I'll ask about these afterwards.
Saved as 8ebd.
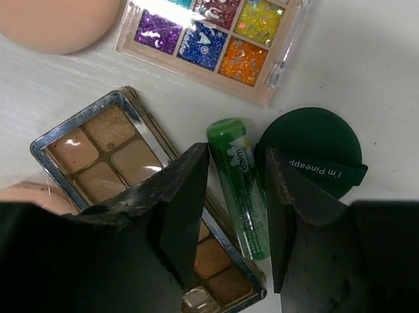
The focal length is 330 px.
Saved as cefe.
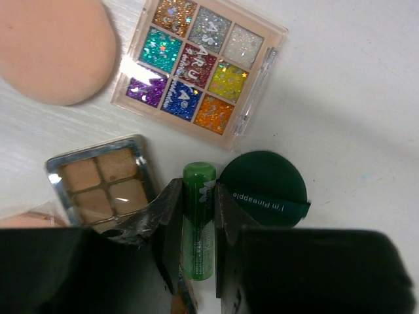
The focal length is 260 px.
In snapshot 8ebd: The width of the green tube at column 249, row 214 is 1.8 cm.
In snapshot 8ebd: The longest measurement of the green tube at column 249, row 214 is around 7.0 cm.
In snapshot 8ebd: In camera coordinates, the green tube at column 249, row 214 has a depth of 14.8 cm.
